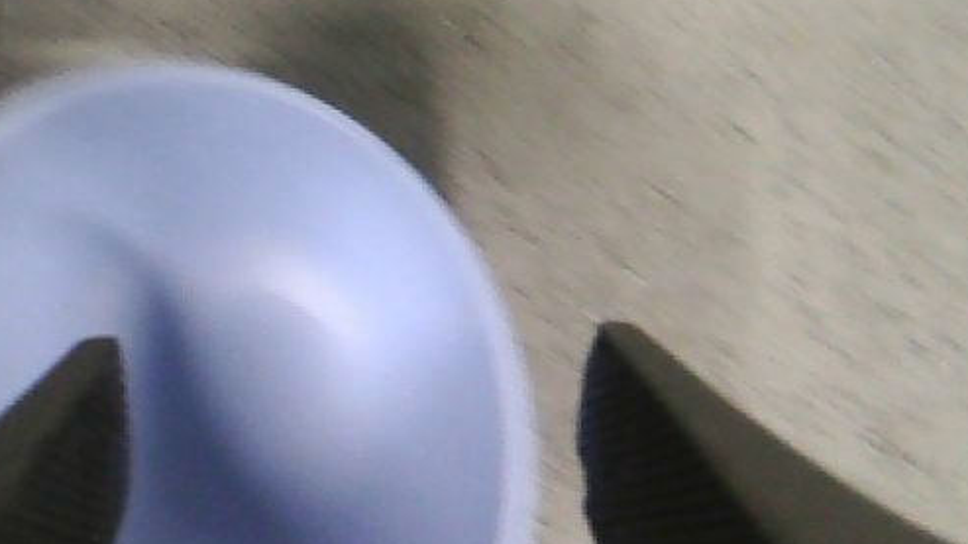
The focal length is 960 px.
1. Distance, please: fingertips to the light blue bowl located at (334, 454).
5.4 inches
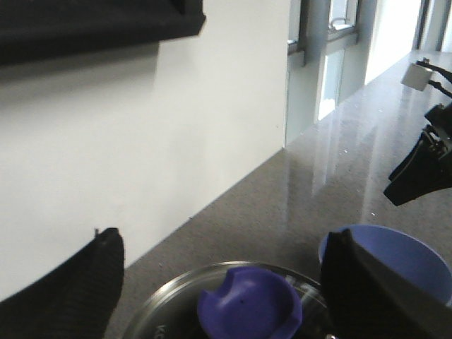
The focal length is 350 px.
2. Distance, please: fingertips to the light blue bowl located at (404, 253).
16.7 inches
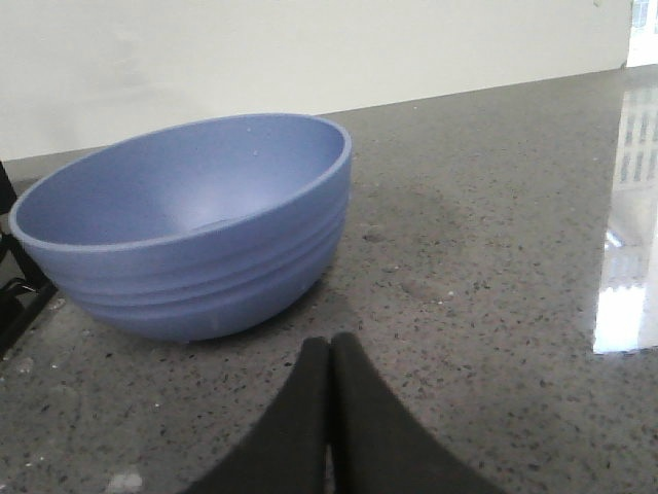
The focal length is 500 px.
3. Distance, please: fingertips to the light blue bowl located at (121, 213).
7.9 inches
